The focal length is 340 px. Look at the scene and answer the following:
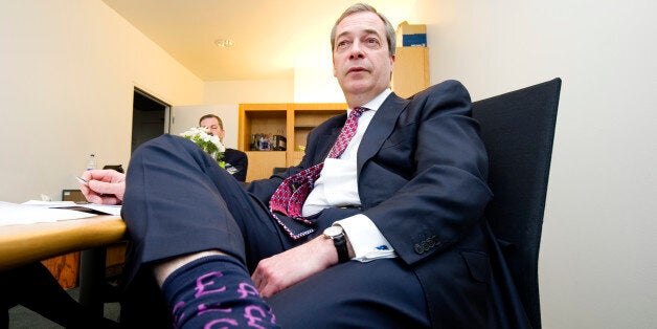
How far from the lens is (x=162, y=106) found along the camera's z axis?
5531 mm

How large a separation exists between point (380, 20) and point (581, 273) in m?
1.22

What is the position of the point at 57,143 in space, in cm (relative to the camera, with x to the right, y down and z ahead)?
(-257, -20, 321)

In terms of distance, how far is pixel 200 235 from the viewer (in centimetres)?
50

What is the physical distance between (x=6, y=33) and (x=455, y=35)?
3567 millimetres

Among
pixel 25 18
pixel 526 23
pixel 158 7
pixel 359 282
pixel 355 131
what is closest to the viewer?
pixel 359 282

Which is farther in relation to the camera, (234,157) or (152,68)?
(152,68)

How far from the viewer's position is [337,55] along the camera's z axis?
1.37m

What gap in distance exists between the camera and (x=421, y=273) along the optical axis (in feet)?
1.99

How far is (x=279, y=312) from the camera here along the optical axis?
1.76 feet

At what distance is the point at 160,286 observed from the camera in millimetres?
490

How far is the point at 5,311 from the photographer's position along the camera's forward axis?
0.61 meters

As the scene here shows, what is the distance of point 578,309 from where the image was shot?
50.1 inches

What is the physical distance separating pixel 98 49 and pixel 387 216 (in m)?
4.30

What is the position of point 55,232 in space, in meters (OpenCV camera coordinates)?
(-0.30, 0.07, 0.38)

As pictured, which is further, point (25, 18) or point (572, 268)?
point (25, 18)

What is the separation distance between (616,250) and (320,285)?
1121 millimetres

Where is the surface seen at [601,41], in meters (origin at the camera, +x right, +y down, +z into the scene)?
(1.00, -0.45, 1.25)

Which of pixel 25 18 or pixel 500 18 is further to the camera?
pixel 25 18

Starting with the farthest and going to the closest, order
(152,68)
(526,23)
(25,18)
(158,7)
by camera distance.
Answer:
(152,68) → (158,7) → (25,18) → (526,23)

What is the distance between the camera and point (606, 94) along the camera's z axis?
121 cm

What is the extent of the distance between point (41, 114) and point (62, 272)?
4.65 feet

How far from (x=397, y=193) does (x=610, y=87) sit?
985 millimetres
